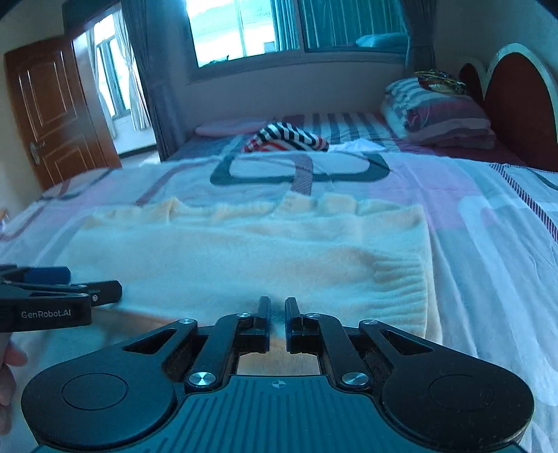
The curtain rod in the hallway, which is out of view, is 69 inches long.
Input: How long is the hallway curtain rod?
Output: 69 inches
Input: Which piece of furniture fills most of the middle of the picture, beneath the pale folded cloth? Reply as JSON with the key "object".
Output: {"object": "bed"}
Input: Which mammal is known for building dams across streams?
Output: The beaver is known for building dams across streams.
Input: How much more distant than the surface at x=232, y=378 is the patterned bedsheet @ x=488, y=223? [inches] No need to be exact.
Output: 6 inches
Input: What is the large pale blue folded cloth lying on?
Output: The pale blue folded cloth is lying on the bed.
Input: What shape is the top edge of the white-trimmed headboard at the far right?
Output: Curved, like an arch
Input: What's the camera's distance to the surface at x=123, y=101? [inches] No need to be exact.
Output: 125 inches
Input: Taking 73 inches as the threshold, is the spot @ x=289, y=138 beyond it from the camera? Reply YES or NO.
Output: NO
